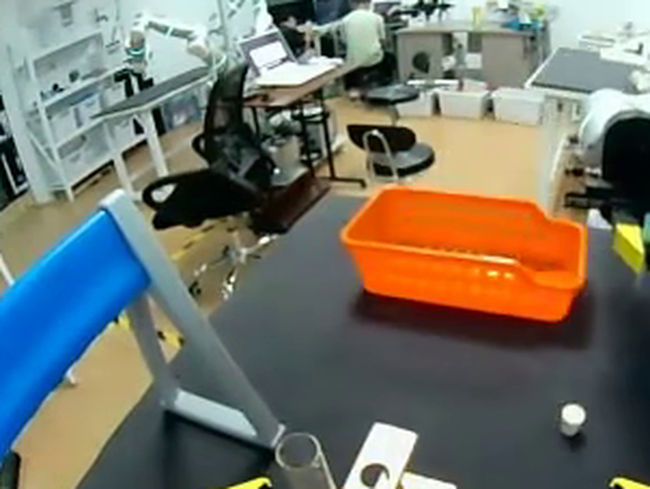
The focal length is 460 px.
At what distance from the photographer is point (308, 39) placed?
502.3cm

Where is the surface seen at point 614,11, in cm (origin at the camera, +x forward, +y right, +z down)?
(364.4, 276.0, -261.2)

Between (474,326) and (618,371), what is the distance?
179mm

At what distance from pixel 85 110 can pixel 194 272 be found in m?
2.944

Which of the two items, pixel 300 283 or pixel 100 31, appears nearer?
pixel 300 283

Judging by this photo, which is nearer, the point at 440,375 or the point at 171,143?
the point at 440,375

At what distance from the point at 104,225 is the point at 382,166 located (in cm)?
173.8

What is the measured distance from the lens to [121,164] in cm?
321.2

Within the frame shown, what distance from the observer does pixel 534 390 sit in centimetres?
41.5

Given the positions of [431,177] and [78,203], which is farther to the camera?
[78,203]

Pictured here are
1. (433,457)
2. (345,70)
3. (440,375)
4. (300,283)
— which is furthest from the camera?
(345,70)

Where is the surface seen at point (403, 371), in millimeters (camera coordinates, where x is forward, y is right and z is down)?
(477, 84, 138)

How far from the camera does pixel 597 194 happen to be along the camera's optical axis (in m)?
0.369

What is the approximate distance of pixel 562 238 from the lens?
0.554m

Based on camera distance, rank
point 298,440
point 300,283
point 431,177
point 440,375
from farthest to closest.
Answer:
point 431,177
point 300,283
point 440,375
point 298,440

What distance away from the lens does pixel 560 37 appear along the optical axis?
4064 mm

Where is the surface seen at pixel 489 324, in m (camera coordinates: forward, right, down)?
(0.510, 0.194, 0.093)

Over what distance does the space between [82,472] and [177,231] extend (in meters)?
1.622

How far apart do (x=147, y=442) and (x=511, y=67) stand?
3.735 metres

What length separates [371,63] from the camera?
413.9 centimetres

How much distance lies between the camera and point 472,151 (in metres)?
2.957

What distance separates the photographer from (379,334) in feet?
1.750

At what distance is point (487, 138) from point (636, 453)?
3099 mm
